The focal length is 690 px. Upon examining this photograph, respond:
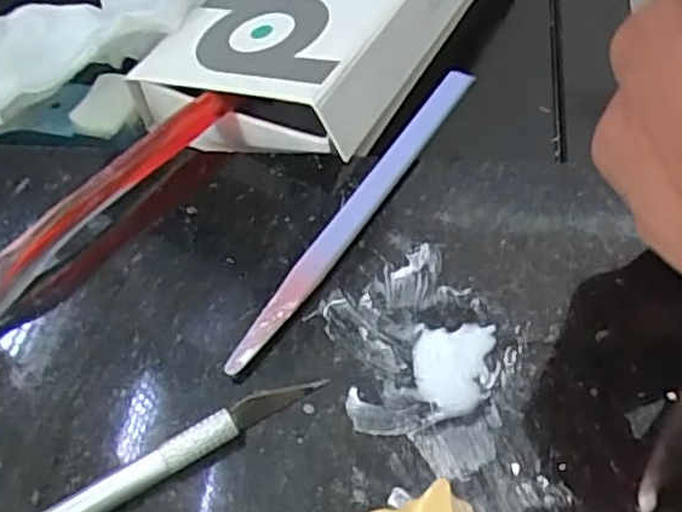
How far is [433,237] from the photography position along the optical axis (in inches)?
8.45

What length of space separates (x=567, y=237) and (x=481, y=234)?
0.086 feet

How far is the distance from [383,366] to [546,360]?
0.04 meters

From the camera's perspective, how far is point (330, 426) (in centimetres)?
18.1

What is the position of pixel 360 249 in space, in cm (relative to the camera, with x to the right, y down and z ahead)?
(0.6, -0.2, 21.5)

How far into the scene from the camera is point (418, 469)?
171mm

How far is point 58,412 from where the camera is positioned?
194 mm

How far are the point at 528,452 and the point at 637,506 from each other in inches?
1.11

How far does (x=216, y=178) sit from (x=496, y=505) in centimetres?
14.0

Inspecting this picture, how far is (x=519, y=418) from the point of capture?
6.93 inches

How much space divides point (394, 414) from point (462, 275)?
0.05 meters

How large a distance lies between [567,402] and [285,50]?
15.5 cm

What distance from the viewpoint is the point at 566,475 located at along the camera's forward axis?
0.17 m

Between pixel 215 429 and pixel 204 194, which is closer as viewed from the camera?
pixel 215 429

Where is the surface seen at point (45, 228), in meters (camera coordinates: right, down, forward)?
(-0.090, -0.008, 0.220)

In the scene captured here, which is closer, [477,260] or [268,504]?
[268,504]

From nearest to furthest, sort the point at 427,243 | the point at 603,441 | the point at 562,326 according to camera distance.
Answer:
1. the point at 603,441
2. the point at 562,326
3. the point at 427,243

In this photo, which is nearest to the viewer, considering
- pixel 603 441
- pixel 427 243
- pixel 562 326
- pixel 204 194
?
pixel 603 441

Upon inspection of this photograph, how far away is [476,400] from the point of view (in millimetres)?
180

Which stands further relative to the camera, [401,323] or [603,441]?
[401,323]

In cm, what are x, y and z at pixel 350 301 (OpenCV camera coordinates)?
(0.3, 1.4, 20.3)

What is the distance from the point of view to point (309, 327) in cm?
20.1

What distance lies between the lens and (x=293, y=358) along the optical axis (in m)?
0.20
